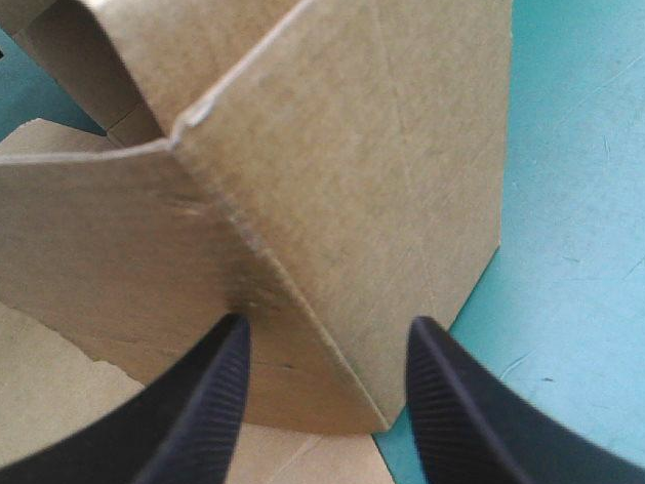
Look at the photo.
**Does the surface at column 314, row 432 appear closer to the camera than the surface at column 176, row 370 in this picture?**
no

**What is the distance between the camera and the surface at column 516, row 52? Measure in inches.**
11.4 inches

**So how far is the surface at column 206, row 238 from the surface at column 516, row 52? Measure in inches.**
10.2 inches

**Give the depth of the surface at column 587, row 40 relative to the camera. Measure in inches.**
10.9 inches

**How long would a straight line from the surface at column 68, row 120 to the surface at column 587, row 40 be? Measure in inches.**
14.8 inches

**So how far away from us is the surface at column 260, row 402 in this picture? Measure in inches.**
8.3 inches

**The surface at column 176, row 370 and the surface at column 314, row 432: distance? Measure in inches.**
6.3 inches

